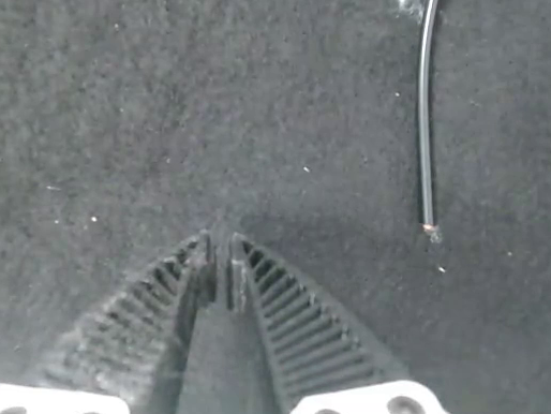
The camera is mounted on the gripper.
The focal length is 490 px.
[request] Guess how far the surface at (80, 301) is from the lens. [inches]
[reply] 5.2 inches
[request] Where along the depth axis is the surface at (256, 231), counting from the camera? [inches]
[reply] 5.4 inches
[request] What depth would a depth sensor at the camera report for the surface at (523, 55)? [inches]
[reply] 5.7 inches
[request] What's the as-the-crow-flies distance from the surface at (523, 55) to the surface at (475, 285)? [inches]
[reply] 2.7 inches
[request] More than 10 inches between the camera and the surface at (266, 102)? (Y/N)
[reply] N
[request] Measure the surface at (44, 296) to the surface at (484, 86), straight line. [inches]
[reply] 5.4 inches
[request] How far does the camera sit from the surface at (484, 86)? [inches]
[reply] 5.7 inches
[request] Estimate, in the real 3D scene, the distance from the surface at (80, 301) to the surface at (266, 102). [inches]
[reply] 3.0 inches
